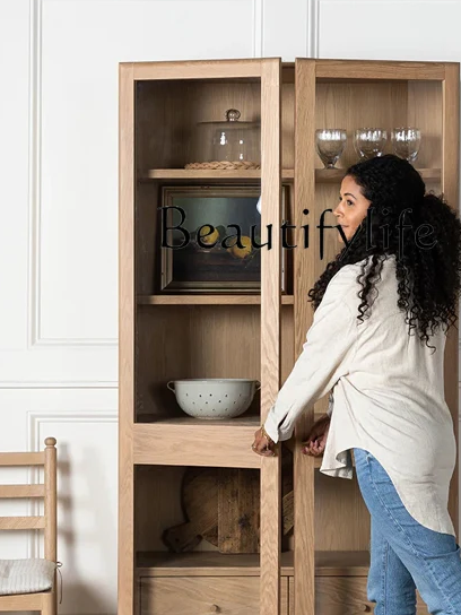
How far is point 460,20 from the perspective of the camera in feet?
10.4

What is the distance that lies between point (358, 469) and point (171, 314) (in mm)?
712

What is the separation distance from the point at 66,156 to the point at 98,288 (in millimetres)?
414

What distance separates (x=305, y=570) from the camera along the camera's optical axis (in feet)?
9.34

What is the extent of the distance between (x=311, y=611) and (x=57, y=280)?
48.3 inches

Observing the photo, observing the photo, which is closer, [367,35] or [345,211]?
[345,211]

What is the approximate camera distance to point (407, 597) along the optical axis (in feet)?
8.86

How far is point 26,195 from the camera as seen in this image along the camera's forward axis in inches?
128

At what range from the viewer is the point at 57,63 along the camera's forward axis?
10.6ft

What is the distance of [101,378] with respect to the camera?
10.7 ft

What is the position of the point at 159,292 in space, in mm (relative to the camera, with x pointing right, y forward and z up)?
(-196, 2963, 43)

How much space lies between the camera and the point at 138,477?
2.95 metres

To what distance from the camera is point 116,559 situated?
10.6ft

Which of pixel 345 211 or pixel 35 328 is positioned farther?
pixel 35 328

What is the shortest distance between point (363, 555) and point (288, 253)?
0.84 m

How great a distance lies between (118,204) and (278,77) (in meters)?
0.63

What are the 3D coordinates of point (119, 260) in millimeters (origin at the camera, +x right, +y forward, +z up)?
(-304, 2920, 129)

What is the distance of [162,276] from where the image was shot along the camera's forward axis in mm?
2959

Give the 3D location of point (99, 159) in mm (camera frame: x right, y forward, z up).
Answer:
(-397, 3239, 449)

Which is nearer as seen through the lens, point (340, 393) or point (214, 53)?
point (340, 393)

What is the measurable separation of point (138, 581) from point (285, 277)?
92cm
